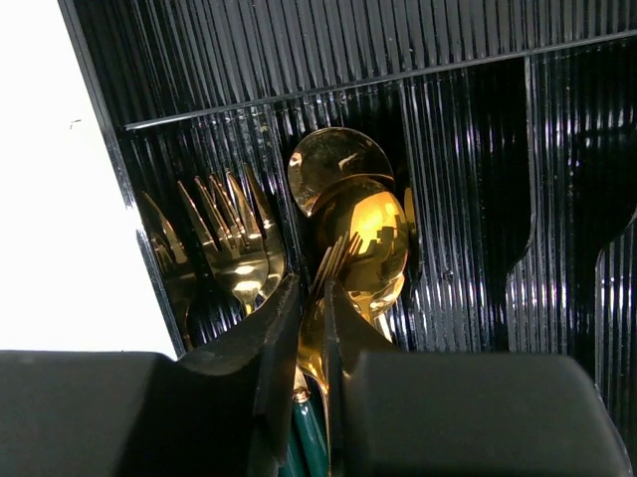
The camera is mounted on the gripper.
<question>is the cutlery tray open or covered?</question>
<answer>open, no cover</answer>
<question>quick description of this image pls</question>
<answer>A dark gripper is over a black ribbed cutlery tray holding gold forks and spoons, with some black utensils in the compartments on the right and a bright white surface on the left.</answer>
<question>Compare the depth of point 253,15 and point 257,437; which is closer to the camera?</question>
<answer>point 257,437</answer>
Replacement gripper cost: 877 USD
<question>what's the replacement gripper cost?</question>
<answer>The replacement gripper costs 877 USD.</answer>
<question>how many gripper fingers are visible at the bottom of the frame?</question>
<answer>There are two gripper fingers visible.</answer>
